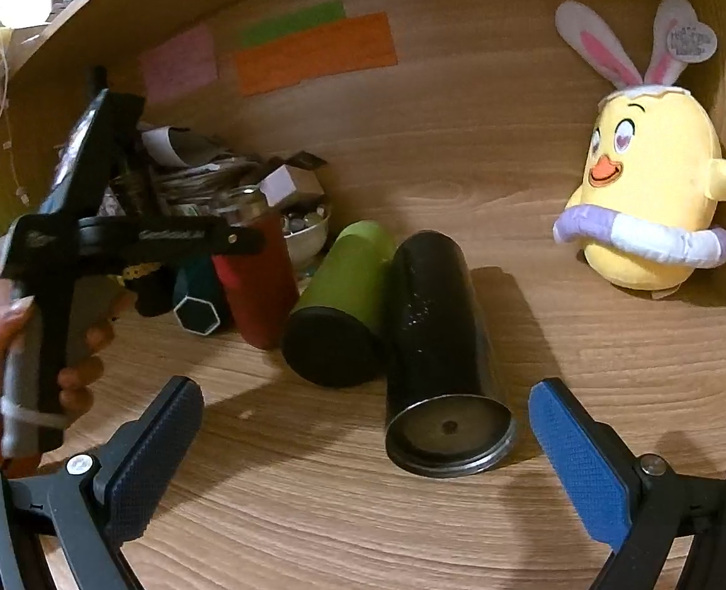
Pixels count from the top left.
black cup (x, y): 437,340
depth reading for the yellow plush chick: 0.21m.
